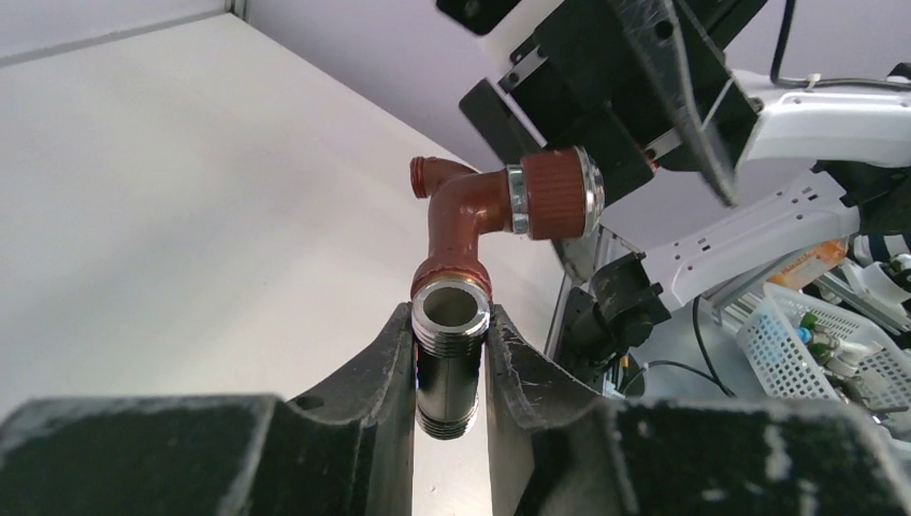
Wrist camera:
Is the ribbed knob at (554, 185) wider than 0.4 in in width?
Answer:
yes
Starting at the ribbed knob in the picture, would you move down or up to reach the silvery threaded fitting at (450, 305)?
Answer:
down
